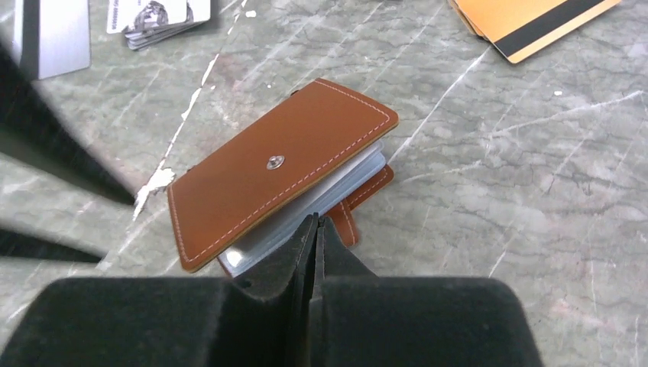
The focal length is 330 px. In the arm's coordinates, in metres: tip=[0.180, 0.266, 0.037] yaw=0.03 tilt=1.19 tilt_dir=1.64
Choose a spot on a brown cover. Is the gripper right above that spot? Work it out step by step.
Brown cover: at (325, 124)
Where the gripper would land: (325, 234)
Gap right in the image ≈ 0.004 m
Gap up in the image ≈ 0.044 m
Image right, in the arm's axes = (cos(yaw), sin(yaw)) = (cos(0.03), sin(0.03)) = (1.000, 0.030)
Image up, in the arm's axes = (-sin(yaw), cos(yaw)) = (-0.030, 1.000)
Move = gap right * image right + gap up * image up = 0.004 * (1.000, 0.030) + 0.044 * (-0.030, 1.000) = (0.003, 0.044) m
New position = tip + move = (0.180, 0.266) + (0.003, 0.044) = (0.183, 0.310) m
Length of the move = sqrt(0.003^2 + 0.044^2) = 0.044 m
Lined up (within 0.02 m)? 0.044 >= 0.02, so no
